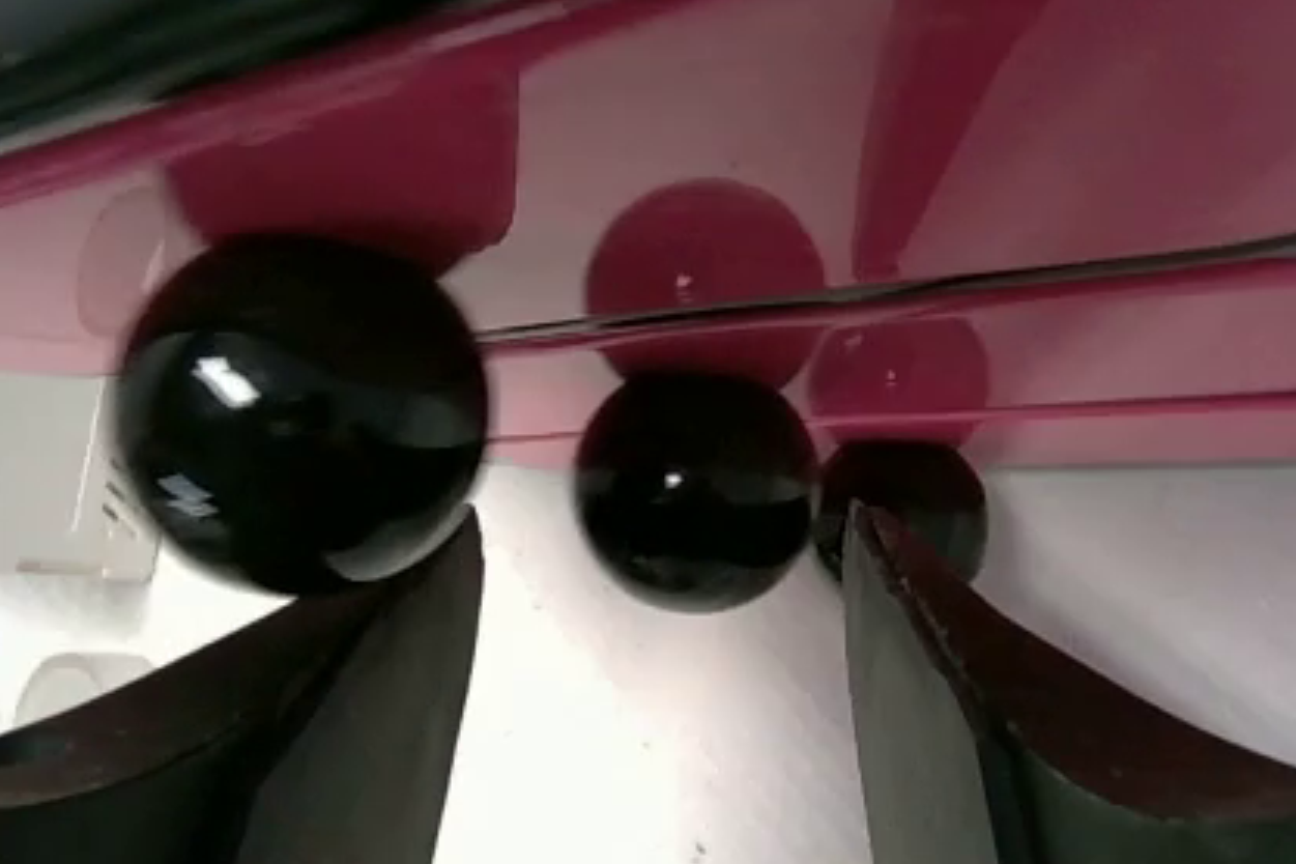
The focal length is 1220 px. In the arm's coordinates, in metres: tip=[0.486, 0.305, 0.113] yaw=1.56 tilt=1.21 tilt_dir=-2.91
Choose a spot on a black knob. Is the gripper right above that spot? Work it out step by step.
Black knob: pixel (299, 390)
Where the gripper would land: (661, 535)
Offset right in the picture ≈ 0.013 m (measured parallel to the ground, though from here the point appears left of the landing spot)
Offset up in the picture ≈ 0.002 m
Picture right, in the arm's axes = (cos(yaw), sin(yaw)) = (cos(1.56), sin(1.56)) = (0.011, 1.000)
Picture up, in the arm's axes = (-sin(yaw), cos(yaw)) = (-1.000, 0.011)
Move = offset right * picture right + offset up * picture up = 0.013 * (0.011, 1.000) + 0.002 * (-1.000, 0.011) = (-0.002, 0.013) m
New position = tip + move = (0.486, 0.305) + (-0.002, 0.013) = (0.484, 0.318) m
Length of the move = sqrt((-0.002)^2 + 0.013^2) = 0.013 m
Lined up (within 0.02 m)? 0.013 < 0.02, so yes
